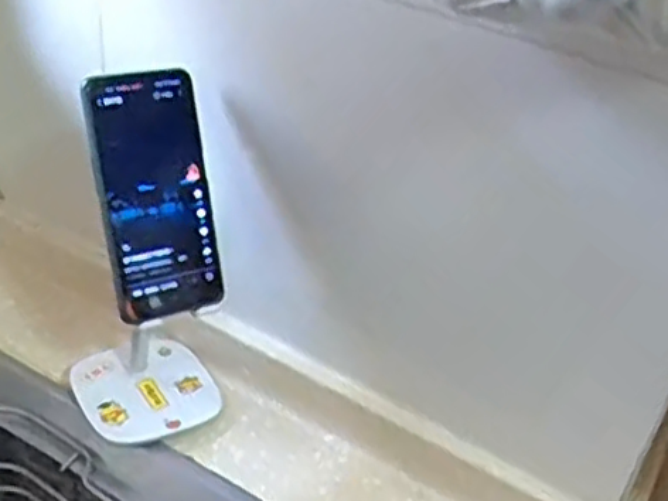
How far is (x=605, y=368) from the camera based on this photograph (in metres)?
0.547

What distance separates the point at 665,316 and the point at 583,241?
0.224ft

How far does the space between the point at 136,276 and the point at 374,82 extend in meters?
0.204

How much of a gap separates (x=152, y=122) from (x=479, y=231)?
228 millimetres

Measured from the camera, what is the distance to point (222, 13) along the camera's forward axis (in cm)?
56.5

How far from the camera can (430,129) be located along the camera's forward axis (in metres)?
0.516

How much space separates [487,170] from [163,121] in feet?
0.726

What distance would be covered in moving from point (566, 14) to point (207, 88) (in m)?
0.336

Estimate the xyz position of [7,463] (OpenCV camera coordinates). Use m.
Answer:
(-0.260, 0.170, 0.671)

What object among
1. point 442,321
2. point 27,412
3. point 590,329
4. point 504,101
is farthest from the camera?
point 27,412

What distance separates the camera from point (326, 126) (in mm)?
566

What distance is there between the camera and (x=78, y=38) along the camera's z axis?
644mm

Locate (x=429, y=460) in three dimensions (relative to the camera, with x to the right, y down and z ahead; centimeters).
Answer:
(6.9, 15.3, 62.1)

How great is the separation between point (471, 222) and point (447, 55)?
116 mm

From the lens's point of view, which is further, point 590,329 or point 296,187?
point 296,187

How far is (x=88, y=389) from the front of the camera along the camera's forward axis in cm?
65.9

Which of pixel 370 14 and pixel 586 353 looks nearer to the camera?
pixel 370 14

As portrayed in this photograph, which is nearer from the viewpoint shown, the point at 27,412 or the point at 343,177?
the point at 343,177

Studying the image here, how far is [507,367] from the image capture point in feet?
1.938

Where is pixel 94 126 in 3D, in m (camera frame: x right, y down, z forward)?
(-0.156, -0.081, 0.549)

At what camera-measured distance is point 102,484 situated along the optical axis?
62.1 cm

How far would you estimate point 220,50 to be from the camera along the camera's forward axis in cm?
58.1

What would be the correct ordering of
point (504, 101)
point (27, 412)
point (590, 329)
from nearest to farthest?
point (504, 101) < point (590, 329) < point (27, 412)
